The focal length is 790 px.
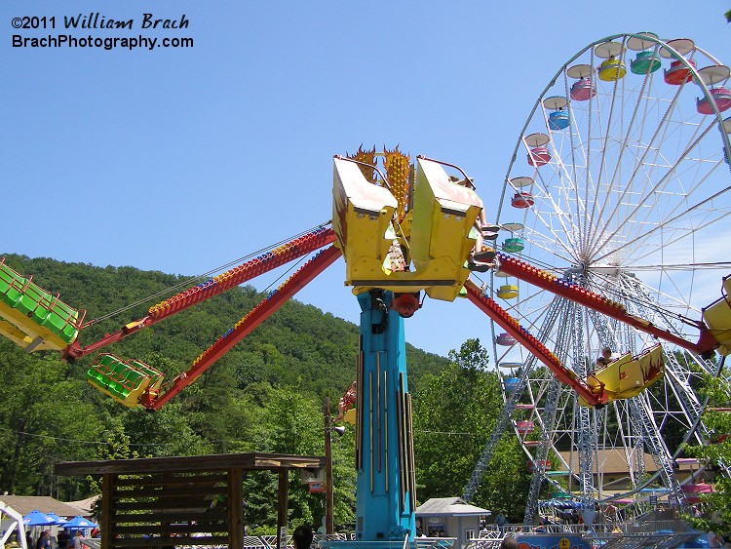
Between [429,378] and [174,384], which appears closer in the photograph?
[174,384]

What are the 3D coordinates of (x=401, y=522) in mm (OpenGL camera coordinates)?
(649, -4517, -14391)

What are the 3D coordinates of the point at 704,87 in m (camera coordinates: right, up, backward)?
(9.91, 5.48, -23.08)

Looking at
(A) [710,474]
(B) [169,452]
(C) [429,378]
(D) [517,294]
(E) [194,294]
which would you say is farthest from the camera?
(C) [429,378]

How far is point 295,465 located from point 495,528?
2121 centimetres

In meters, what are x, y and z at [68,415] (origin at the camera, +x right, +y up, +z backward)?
(-20.40, -9.71, -54.22)

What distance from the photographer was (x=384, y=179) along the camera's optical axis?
14.6 meters

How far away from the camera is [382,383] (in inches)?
597

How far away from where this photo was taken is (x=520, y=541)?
20953 mm

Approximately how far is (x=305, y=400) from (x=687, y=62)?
29.6 meters

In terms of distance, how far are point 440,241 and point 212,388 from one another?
5619 centimetres

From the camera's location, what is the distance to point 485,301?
17188mm

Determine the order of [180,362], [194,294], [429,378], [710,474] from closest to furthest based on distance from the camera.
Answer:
[194,294] → [710,474] → [429,378] → [180,362]

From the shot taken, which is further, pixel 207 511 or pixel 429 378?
pixel 429 378

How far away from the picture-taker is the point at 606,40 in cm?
2753

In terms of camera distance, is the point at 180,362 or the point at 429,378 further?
the point at 180,362

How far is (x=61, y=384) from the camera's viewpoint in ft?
182

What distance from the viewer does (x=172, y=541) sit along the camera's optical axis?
1133 centimetres

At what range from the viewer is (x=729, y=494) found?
1950 centimetres

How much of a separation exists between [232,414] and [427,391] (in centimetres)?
2200

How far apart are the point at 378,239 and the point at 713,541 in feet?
58.5

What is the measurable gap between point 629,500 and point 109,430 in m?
27.2

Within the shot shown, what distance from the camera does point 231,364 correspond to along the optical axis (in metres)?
79.6
